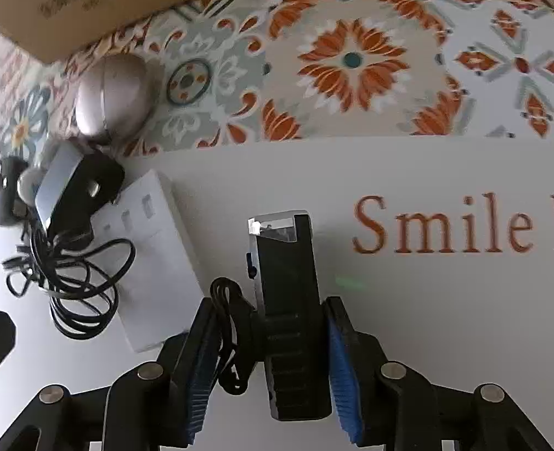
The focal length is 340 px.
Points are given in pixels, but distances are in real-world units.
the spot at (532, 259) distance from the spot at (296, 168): 112mm
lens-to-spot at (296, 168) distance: 148mm
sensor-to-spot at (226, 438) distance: 134mm
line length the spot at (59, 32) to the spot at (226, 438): 287mm
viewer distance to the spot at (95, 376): 160mm
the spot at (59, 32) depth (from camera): 185mm
